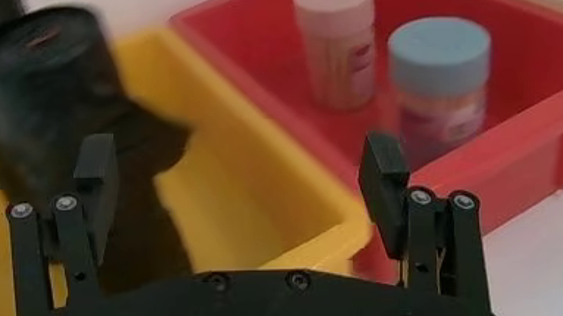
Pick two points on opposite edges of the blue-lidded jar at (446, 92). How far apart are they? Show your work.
Actual size ≈ 4.5 cm
Edges: (396, 92), (485, 92)
Size in the image = 485 − 396 = 89 px
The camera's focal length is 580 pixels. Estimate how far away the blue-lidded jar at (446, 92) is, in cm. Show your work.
Depth = focal length × actual size ÷ size in the image = 580 × 4.5 ÷ 89 = 29.3 cm
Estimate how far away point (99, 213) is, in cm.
15.1
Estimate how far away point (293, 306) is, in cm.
11.0
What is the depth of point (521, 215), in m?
0.309
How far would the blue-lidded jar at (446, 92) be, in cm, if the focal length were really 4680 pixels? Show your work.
Depth = focal length × actual size ÷ size in the image = 4680 × 4.5 ÷ 89 = 236.6 cm
